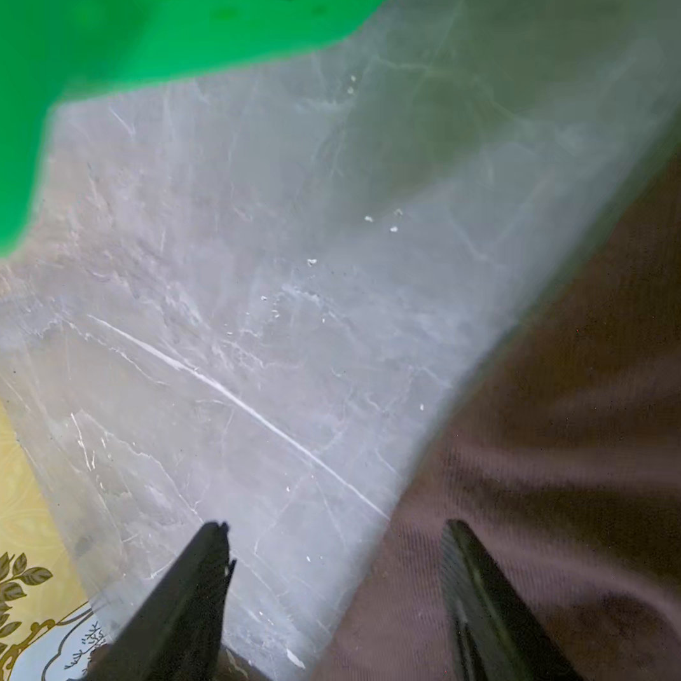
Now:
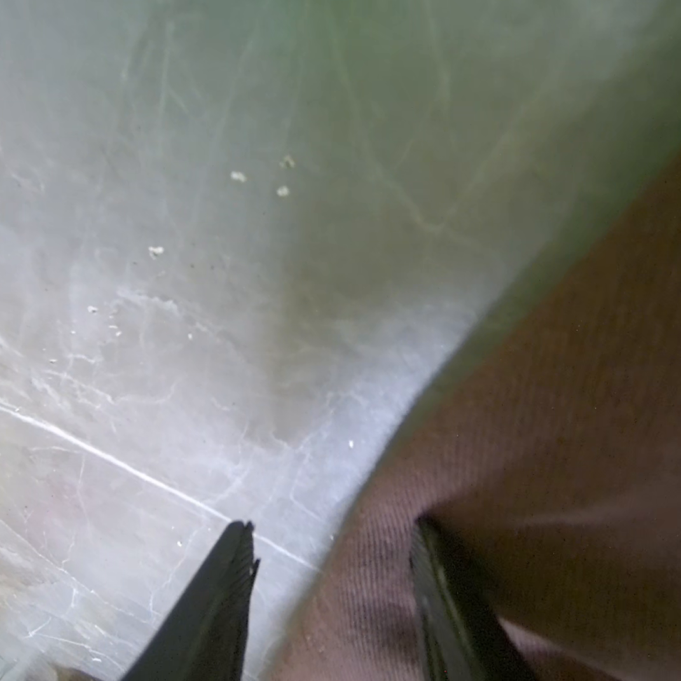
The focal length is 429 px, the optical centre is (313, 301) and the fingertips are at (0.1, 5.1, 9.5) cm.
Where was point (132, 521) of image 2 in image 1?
[256, 467]
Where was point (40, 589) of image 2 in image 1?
[171, 529]
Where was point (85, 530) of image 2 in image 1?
[220, 474]
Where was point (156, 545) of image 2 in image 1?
[270, 489]
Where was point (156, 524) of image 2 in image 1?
[274, 470]
